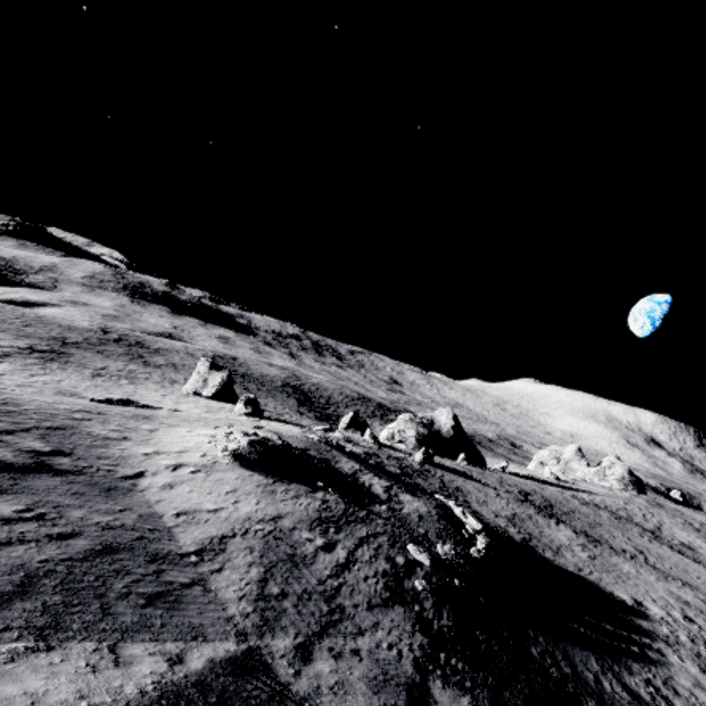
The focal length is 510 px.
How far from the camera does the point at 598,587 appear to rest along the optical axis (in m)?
26.6

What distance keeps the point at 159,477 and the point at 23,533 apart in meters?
6.58

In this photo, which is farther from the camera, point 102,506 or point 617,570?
point 617,570

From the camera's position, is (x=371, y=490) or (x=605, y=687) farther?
(x=371, y=490)

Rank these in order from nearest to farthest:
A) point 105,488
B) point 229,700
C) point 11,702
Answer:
point 11,702, point 229,700, point 105,488

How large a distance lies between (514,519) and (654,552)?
15733mm

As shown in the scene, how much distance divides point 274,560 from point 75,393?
30.4 m

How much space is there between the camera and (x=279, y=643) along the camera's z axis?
11.1 meters

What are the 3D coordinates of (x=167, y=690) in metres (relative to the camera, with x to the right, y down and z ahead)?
(-2.79, 5.15, 7.47)

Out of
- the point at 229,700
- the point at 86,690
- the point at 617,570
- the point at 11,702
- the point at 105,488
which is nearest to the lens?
the point at 11,702

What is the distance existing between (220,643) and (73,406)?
1902cm

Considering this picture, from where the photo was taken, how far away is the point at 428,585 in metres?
16.7

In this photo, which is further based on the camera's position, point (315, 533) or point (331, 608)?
point (315, 533)

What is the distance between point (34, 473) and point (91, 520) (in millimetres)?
3040

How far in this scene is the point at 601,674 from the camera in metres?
16.5

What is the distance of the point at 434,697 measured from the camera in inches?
447

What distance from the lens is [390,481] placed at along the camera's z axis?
95.1ft

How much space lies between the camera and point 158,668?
811 centimetres

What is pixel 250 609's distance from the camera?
38.7 ft

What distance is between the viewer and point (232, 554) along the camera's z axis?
1405 centimetres

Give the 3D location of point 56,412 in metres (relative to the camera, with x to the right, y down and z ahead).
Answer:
(-12.62, 2.72, 22.21)

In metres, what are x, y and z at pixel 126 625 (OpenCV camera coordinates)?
(-4.25, 5.19, 9.42)

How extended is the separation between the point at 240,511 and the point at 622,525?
1816 inches
